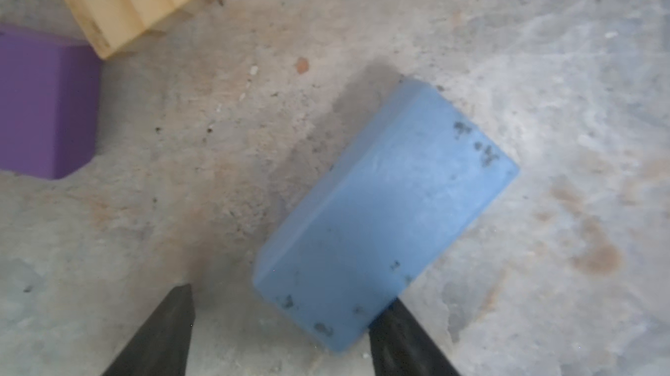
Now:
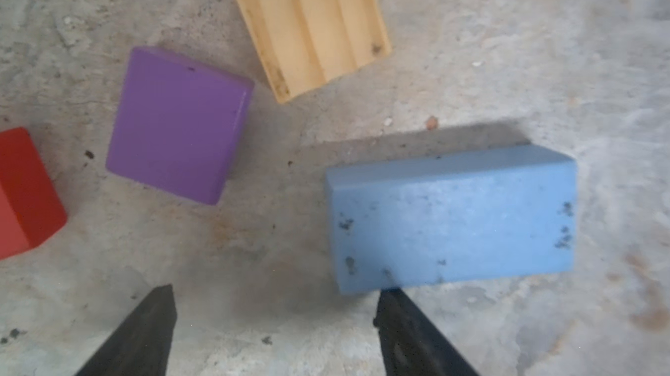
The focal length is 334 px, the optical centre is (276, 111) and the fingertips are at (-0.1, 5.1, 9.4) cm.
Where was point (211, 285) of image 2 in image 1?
[103, 270]
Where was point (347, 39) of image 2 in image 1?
out of view
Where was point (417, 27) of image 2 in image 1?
out of view
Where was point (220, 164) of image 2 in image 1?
[56, 134]
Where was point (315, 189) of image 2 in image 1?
[190, 155]
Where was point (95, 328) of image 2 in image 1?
out of view
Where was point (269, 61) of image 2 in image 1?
[81, 14]
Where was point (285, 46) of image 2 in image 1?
out of view
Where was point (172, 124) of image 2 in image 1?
out of view
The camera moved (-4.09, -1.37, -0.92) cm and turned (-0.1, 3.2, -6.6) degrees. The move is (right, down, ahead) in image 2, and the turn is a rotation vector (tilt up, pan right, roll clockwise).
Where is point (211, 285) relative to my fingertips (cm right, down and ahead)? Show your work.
Same point in image 1: (103, 270)
Lens distortion: small
Corrected for the turn = (103, 270) rotated by (0.1, -3.2, 6.6) degrees = (61, 252)
Shift in x = 61 − 211 = -150 px
Pixels from centre = 61 − 276 = -215 px
Depth = (focal length × move right − pixels from centre × move ahead) ÷ shift = (334 × (-4.09) − (-215) × (-0.92)) ÷ (-150) = (-1366.06 − 197.8) ÷ (-150) = -1563.86 ÷ (-150) = 10.4 cm
Right of the camera ≈ -2.0 cm
Down from the camera ≈ 5.1 cm
Offset = (right, down, depth) − fingertips = (-2.0, 5.1, 10.4) − (-0.1, 5.1, 9.4) = (-1.9, 0.0, 1.0) cm
Would the fingertips close on that exact spot? maybe
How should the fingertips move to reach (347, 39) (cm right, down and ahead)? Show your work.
Same point in image 1: out of view, so can't triangulate
Depth ≈ 7.6 cm
Right of the camera = (x − centre x) × depth ÷ focal length = (347 − 276) × 7.6 ÷ 334 = 1.6 cm
Down from the camera = (y − centre y) × depth ÷ focal length = (39 − 111) × 7.6 ÷ 334 = -1.6 cm
Offset = (right, down, depth) − fingertips = (1.6, -1.6, 7.6) − (-0.1, 5.1, 9.4) = (1.7, -6.7, -1.8) cm
Would the fingertips close on that exact spot? no
